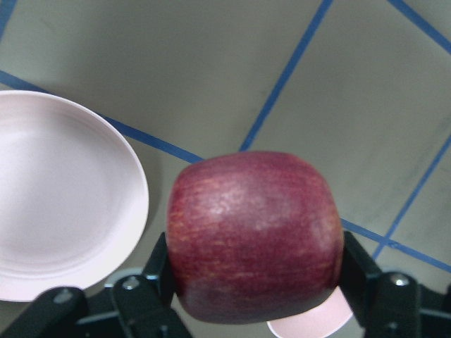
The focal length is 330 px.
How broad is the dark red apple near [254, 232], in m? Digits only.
0.071
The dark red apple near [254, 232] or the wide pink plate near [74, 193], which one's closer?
dark red apple
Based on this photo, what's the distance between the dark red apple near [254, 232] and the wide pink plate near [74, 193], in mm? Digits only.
246
